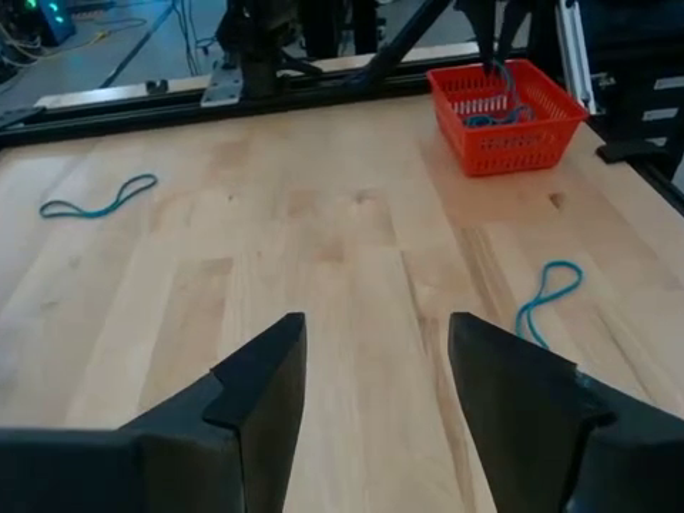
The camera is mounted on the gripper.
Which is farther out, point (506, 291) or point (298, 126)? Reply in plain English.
Probably point (298, 126).

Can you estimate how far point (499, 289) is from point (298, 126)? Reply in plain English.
I get 0.340 meters.

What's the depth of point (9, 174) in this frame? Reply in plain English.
0.548 meters from the camera.

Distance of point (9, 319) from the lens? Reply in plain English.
Close to 0.360 meters.

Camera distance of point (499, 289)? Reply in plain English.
Point (499, 289) sits about 0.333 meters away.

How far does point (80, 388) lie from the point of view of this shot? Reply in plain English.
It's roughly 0.303 meters from the lens.

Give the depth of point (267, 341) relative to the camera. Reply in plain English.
It's roughly 0.087 meters from the lens.

